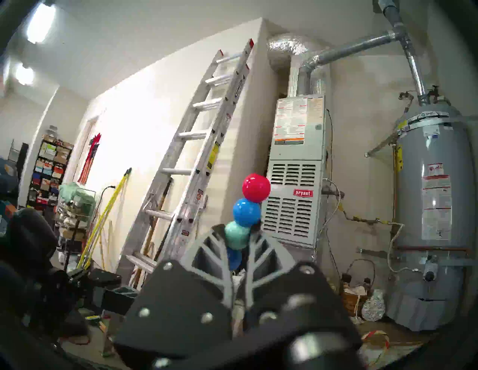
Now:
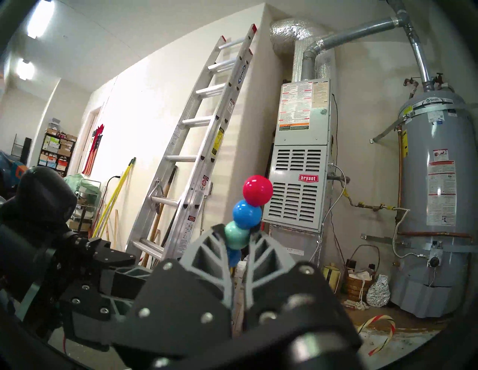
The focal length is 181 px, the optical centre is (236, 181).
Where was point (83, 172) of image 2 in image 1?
[78, 181]
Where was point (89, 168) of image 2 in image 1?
[85, 177]
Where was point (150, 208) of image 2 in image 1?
[144, 221]
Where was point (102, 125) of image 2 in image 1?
[98, 134]
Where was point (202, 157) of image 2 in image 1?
[198, 171]
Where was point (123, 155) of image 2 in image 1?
[119, 164]
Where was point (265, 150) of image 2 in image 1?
[261, 164]
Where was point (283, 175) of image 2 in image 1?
[278, 189]
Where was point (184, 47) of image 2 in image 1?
[182, 59]
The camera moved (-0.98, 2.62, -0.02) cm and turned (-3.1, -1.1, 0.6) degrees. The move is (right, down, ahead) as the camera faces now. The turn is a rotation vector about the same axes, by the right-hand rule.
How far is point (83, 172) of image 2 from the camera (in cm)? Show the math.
Match in image 1: (78, 181)
Lens distortion: too large to triangulate
Estimated depth ~ 281.6 cm
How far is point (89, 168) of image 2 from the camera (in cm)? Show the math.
Match in image 1: (85, 177)
Lens distortion: too large to triangulate
Estimated depth ~ 270.8 cm
